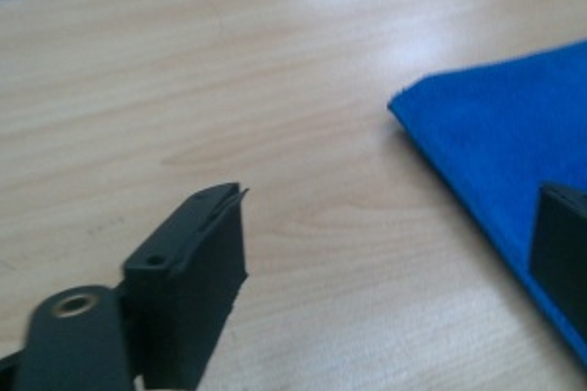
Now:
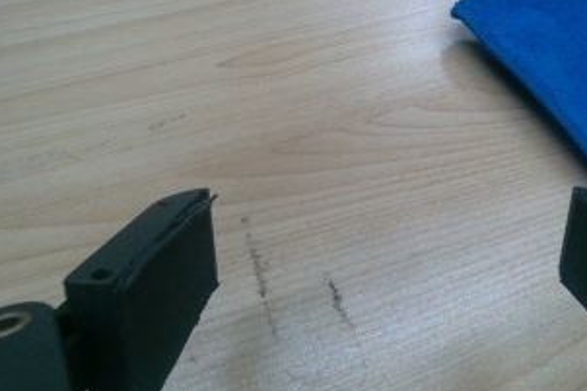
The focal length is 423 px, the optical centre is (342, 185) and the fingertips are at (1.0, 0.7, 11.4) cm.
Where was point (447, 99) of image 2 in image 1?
[380, 196]
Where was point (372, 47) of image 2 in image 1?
[312, 140]
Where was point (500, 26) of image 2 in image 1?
[430, 117]
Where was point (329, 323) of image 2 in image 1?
out of view
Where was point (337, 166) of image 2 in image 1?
[266, 272]
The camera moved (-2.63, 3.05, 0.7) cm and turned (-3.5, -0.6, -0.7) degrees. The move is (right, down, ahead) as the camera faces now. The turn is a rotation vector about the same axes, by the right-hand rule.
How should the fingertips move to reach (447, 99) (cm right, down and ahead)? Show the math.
In image 1: (380, 196)
Lens distortion: small
Corrected for the turn = (380, 196) rotated by (3.5, 0.6, 0.7) degrees = (385, 171)
Parallax in y = 171 - 99 = 72 px
Pixels from centre = 171 - 185 = -14 px
Depth = (focal length · move down - pixels from centre · move ahead) / parallax = (423 · 3.05 - (-14) · 0.7) / 72 = (1290.15 - (-9.8)) / 72 = 1299.95 / 72 = 18.1 cm
Right of the camera = (x - centre x) · depth / focal length = (447 - 342) · 18.1 / 423 = 4.5 cm
Down from the camera = (y - centre y) · depth / focal length = (99 - 185) · 18.1 / 423 = -3.7 cm
Offset = (right, down, depth) - fingertips = (4.5, -3.7, 18.1) - (1.0, 0.7, 11.4) = (3.5, -4.4, 6.7) cm
Is that point where the fingertips would close? no
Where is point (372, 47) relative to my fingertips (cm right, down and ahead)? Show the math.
In image 1: (312, 140)
Lens distortion: small
Corrected for the turn = (312, 140) rotated by (3.5, 0.6, 0.7) degrees = (317, 113)
Parallax in y = 113 - 47 = 66 px
Pixels from centre = 113 - 185 = -72 px
Depth = (focal length · move down - pixels from centre · move ahead) / parallax = (423 · 3.05 - (-72) · 0.7) / 66 = (1290.15 - (-50.4)) / 66 = 1340.55 / 66 = 20.3 cm
Right of the camera = (x - centre x) · depth / focal length = (372 - 342) · 20.3 / 423 = 1.4 cm
Down from the camera = (y - centre y) · depth / focal length = (47 - 185) · 20.3 / 423 = -6.6 cm
Offset = (right, down, depth) - fingertips = (1.4, -6.6, 20.3) - (1.0, 0.7, 11.4) = (0.4, -7.3, 8.9) cm
Is that point where the fingertips would close? no
